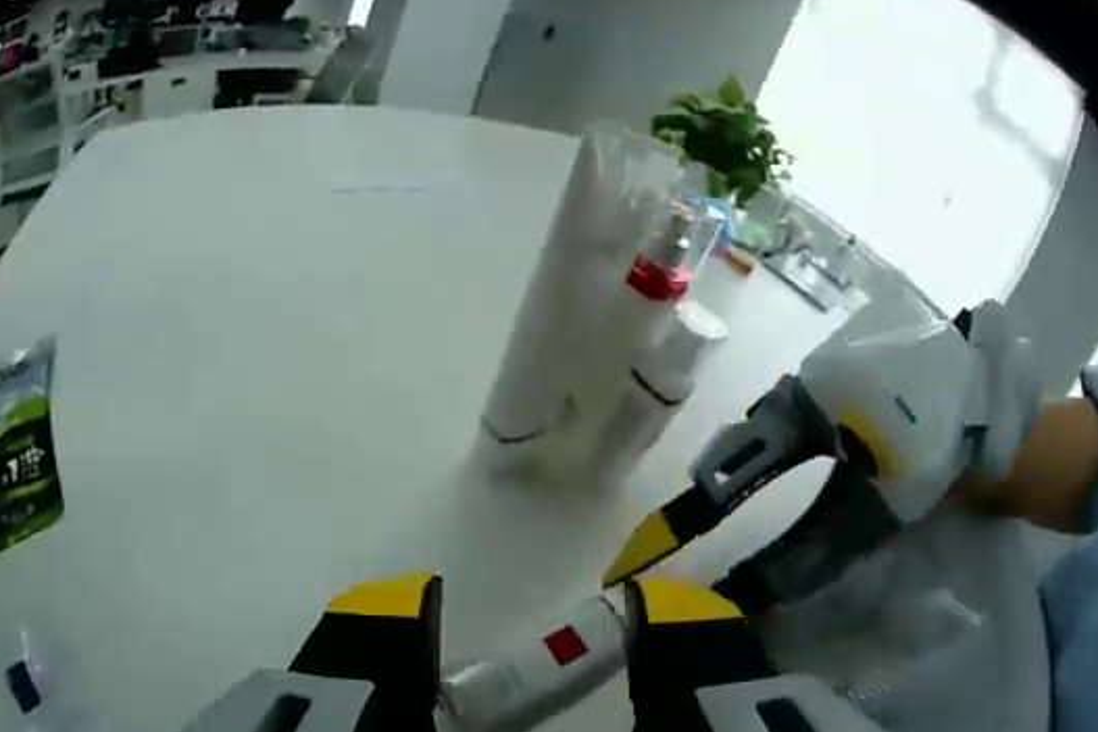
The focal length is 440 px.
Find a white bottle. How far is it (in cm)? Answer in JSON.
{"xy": [653, 393], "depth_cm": 21.1}
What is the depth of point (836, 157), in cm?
171.3
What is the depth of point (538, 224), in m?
0.560
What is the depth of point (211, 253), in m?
0.297
